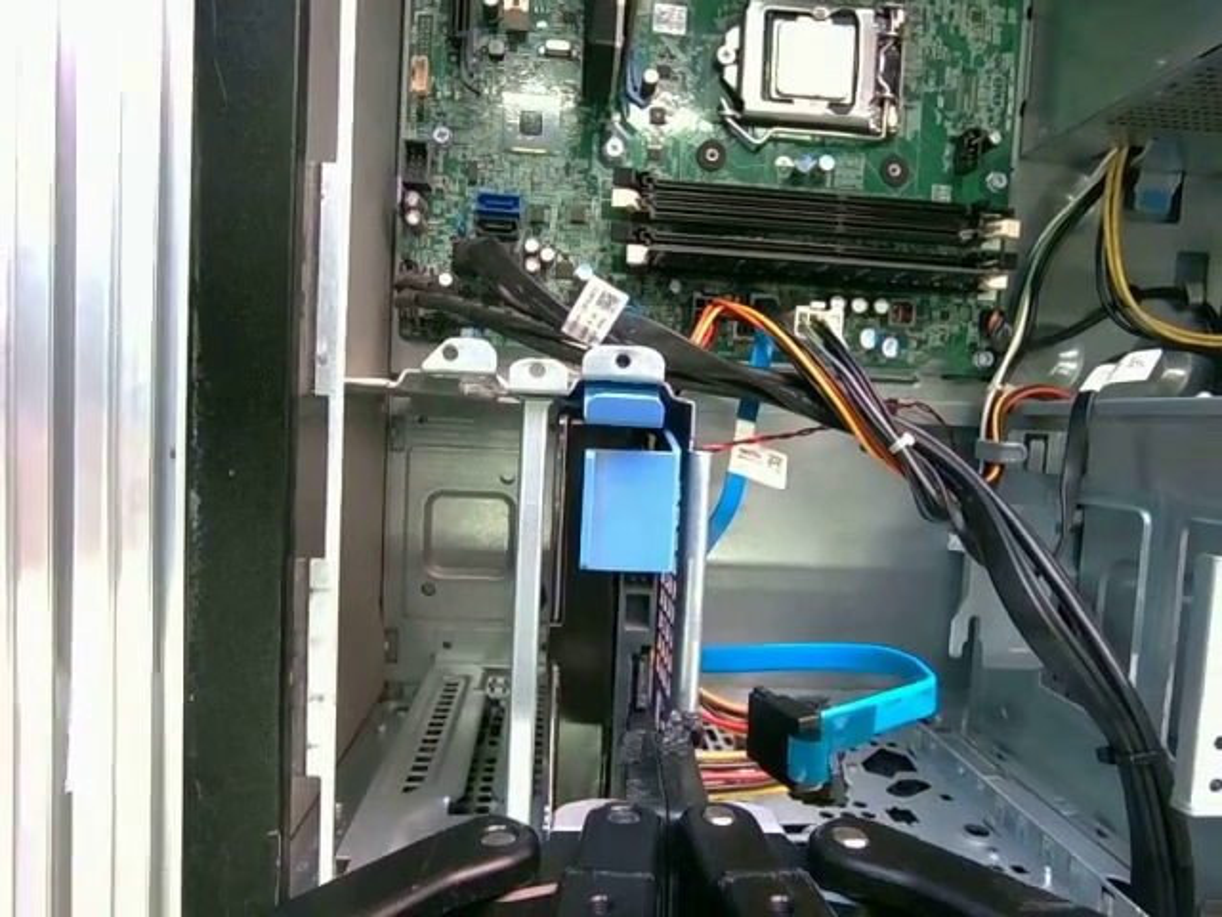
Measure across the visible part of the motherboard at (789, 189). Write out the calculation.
Real size ≈ 24.1 cm
Opposite edges: (400, 189), (1007, 189)
Size in the image = 1007 − 400 = 607 px
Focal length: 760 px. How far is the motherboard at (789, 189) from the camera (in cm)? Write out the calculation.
Distance = focal length × real size ÷ size in the image = 760 × 24.1 ÷ 607 = 30.2 cm
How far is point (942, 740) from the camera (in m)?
0.282
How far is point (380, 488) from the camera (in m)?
0.298
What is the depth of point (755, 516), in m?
0.326
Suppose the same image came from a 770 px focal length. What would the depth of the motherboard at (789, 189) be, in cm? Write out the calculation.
Distance = focal length × real size ÷ size in the image = 770 × 24.1 ÷ 607 = 30.6 cm
